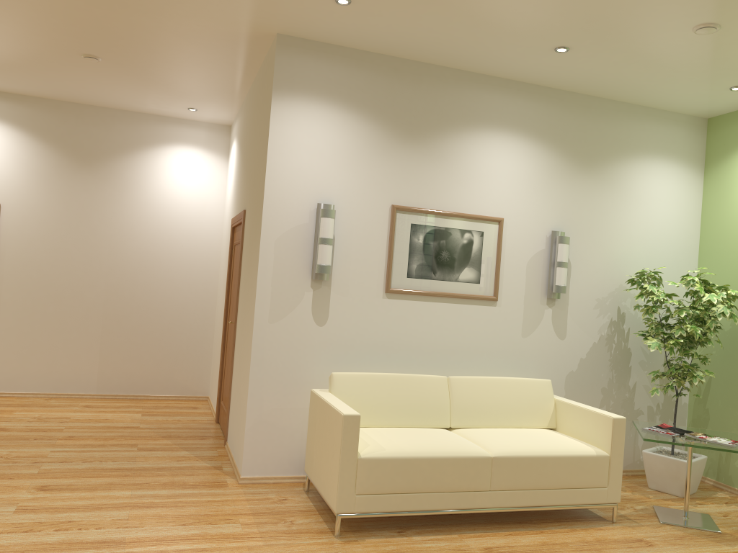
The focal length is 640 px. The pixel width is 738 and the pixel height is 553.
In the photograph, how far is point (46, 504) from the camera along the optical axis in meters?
4.00

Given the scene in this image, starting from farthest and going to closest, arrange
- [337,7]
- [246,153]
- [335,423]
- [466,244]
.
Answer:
[246,153]
[466,244]
[337,7]
[335,423]

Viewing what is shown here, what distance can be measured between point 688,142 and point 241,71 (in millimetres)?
4169

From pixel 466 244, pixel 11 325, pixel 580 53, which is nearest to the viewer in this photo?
pixel 580 53

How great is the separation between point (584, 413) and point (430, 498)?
4.81ft

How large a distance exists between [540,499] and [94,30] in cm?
481

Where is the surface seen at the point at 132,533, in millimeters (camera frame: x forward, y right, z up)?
(3657, -1351, -1474)

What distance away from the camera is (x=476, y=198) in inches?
208

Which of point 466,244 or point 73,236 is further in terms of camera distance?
point 73,236

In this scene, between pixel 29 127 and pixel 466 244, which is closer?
pixel 466 244

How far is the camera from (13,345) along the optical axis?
708cm

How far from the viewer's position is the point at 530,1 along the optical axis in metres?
3.95

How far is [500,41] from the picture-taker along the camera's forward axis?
4.60 m

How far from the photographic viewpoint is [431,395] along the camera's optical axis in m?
4.76

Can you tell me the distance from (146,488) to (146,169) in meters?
4.24

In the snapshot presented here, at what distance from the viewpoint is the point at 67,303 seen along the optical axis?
7244 mm

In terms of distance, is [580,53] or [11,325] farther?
[11,325]

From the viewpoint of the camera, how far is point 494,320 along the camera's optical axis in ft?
17.5

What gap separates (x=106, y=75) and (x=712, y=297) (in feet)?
18.9

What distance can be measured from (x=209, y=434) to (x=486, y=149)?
3654 mm

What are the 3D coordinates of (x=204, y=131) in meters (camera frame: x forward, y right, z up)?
(7.70, -1.98, 1.75)

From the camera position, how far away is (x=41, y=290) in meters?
7.17

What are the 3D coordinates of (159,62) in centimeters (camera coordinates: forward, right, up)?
(563, -184, 189)
